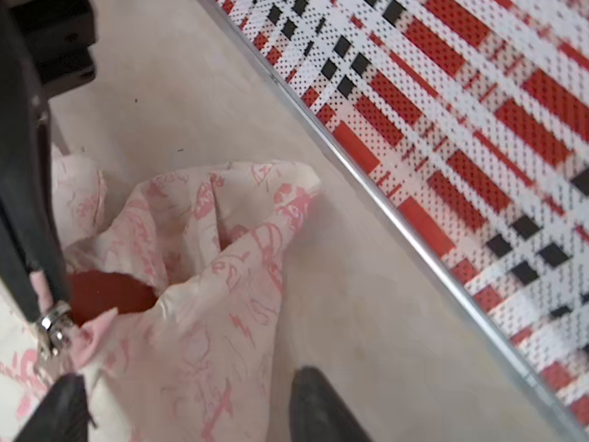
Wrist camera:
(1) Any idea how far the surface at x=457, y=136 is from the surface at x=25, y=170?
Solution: 45.9 cm
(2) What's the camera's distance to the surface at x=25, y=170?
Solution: 12.8 cm
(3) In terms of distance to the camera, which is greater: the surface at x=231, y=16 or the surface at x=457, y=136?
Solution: The surface at x=231, y=16
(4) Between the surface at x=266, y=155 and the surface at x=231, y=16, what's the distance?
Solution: 25.6 cm
